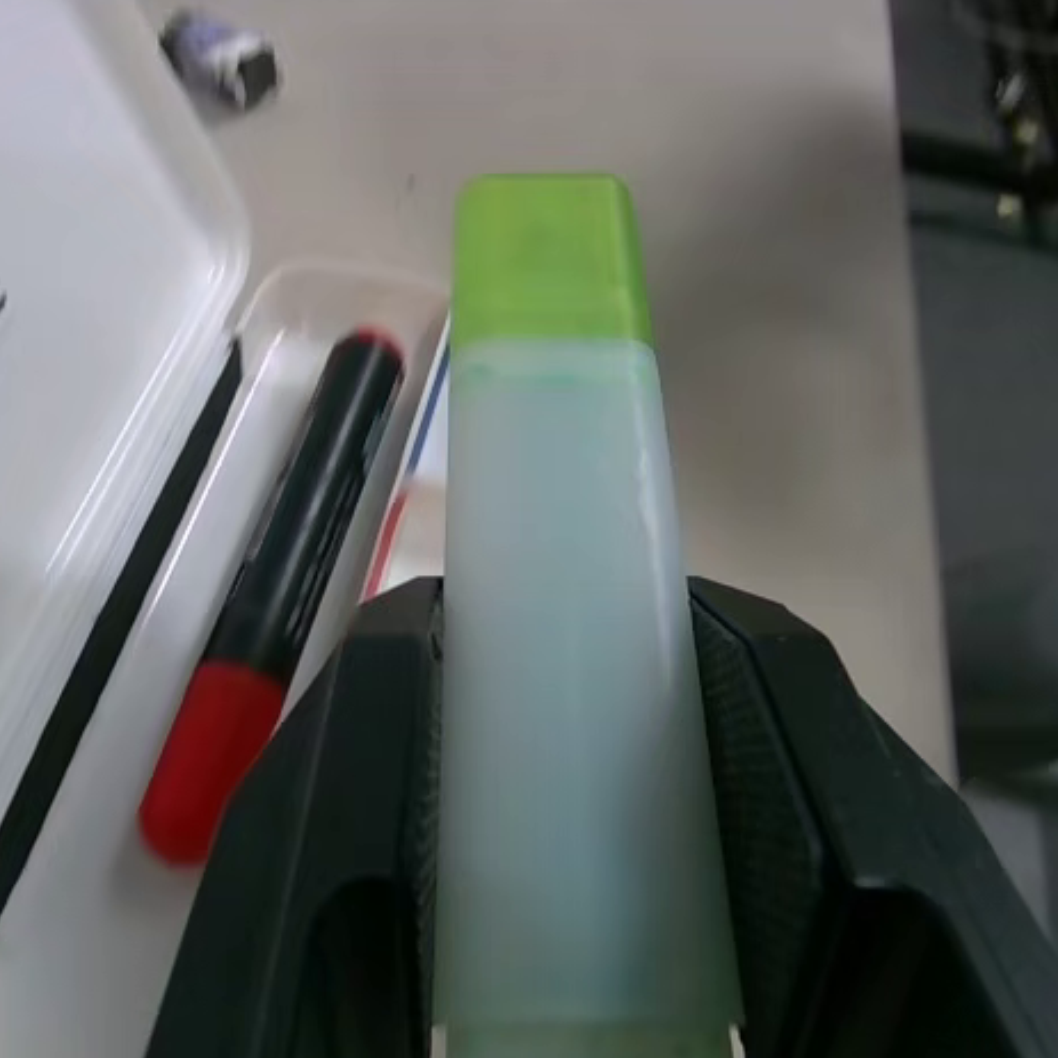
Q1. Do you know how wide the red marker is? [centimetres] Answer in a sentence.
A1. The red marker has a width of 1.8 centimeters.

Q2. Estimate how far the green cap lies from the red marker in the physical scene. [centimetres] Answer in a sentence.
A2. Measured in 3D, the distance from the red marker to the green cap is 9.8 centimeters.

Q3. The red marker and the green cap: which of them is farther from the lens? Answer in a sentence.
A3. Measured from the camera, the farther of the red marker and the green cap is the red marker.

